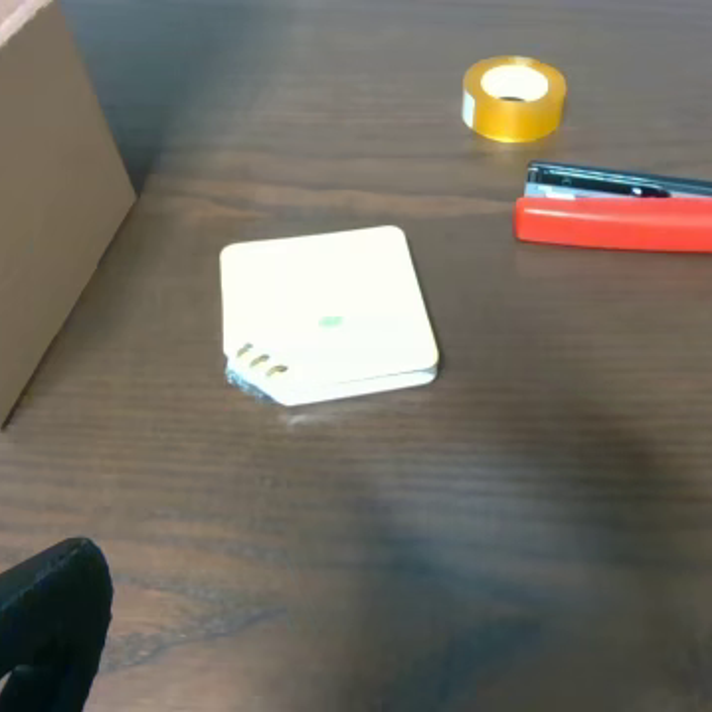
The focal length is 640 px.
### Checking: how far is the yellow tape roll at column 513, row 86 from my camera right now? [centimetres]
The camera is 35.0 centimetres from the yellow tape roll at column 513, row 86.

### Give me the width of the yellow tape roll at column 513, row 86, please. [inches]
Best guess: 2.0 inches.

